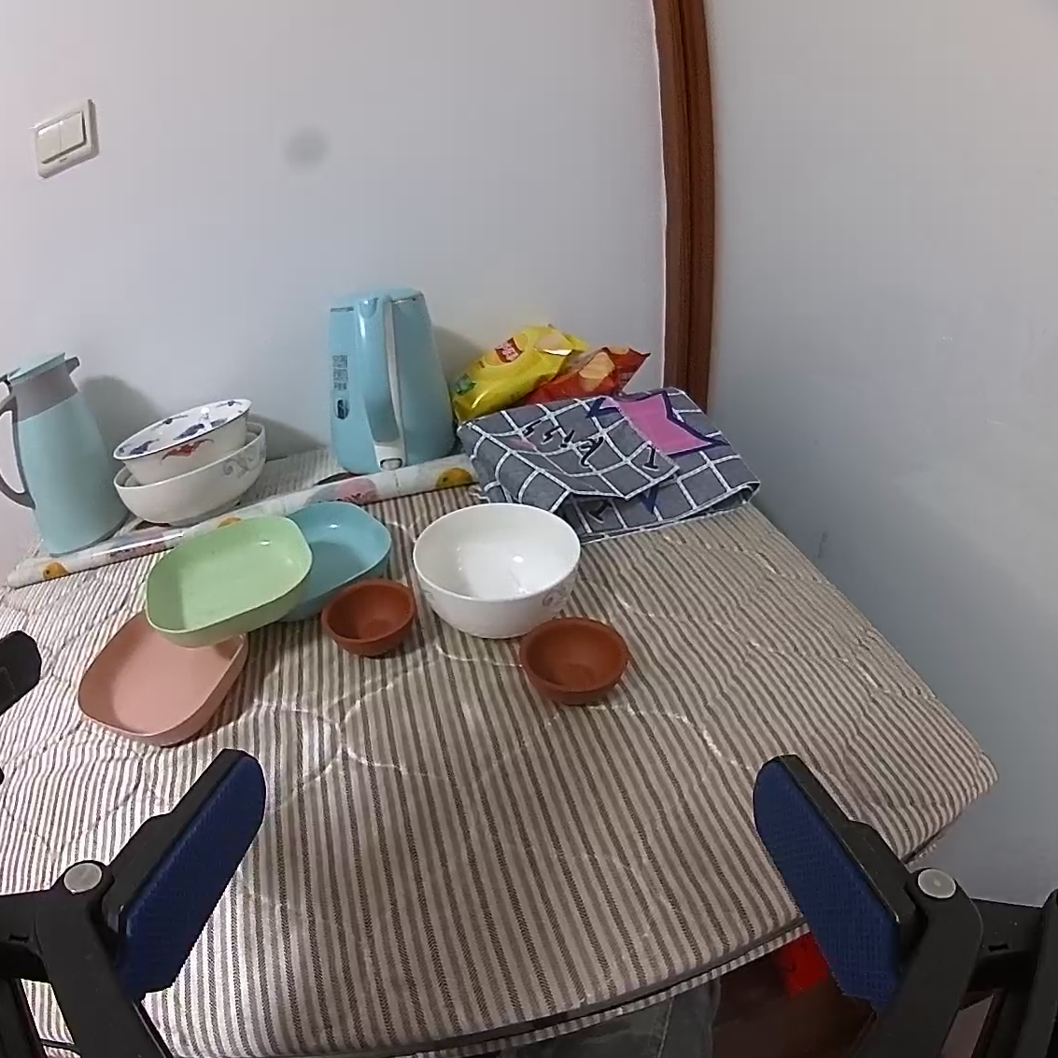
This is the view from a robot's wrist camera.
deeper object, the white bowl at (496, 568) vs the patterned sheet at (475, 863) = The white bowl
the white bowl at (496, 568) width (real) = 5 inches
camera proximity the blue kettle at (392, 408) vs the green plate at (231, 581) = The green plate
